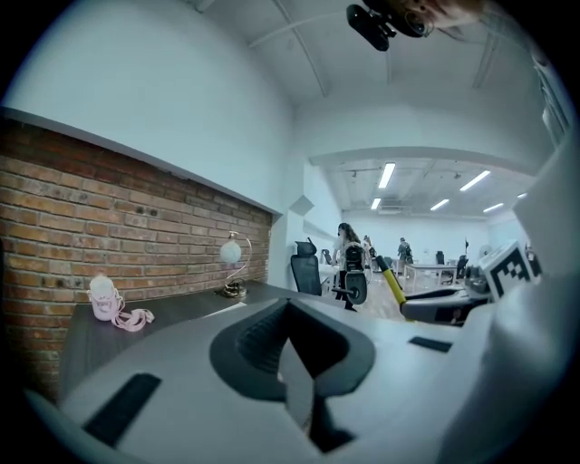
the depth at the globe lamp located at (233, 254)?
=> The globe lamp located at (233, 254) sits about 77.1 centimetres away.
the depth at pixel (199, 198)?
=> Pixel (199, 198) sits about 75.1 centimetres away.
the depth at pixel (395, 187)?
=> Pixel (395, 187) sits about 367.6 centimetres away.
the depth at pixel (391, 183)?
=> Pixel (391, 183) sits about 353.8 centimetres away.
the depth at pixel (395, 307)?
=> Pixel (395, 307) sits about 206.5 centimetres away.
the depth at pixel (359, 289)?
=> Pixel (359, 289) sits about 164.2 centimetres away.
